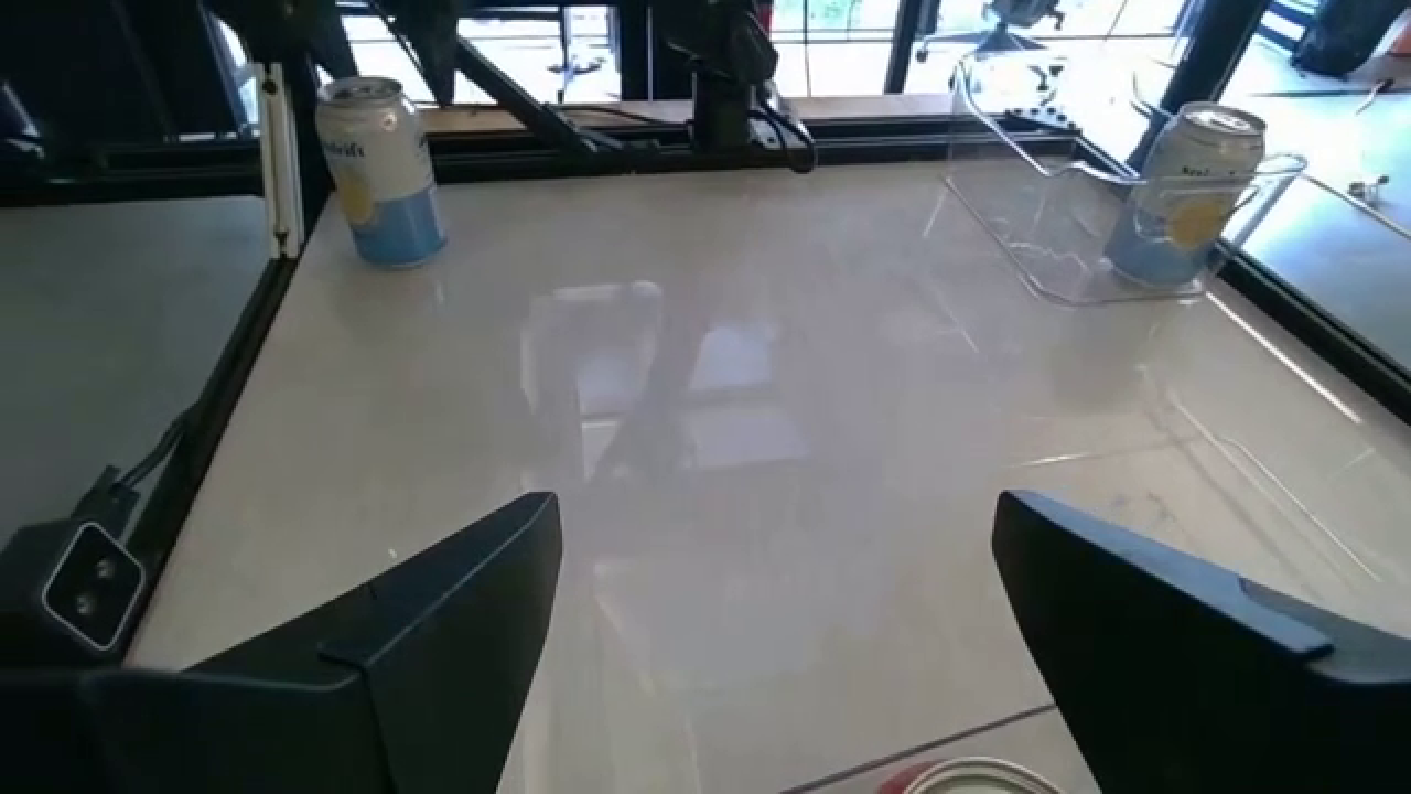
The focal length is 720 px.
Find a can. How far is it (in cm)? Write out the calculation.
Pixel: (364, 120)
Edges: (354, 77), (410, 265)
Apparent size = √((410 − 354)² + (265 − 77)²) = 196 px
Actual size ≈ 13.0 cm
Distance = focal length × actual size / apparent size = 720 × 13.0 / 196 = 47.8 cm
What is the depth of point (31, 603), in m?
0.270
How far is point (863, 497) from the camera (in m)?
0.396
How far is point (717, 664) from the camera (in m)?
0.320
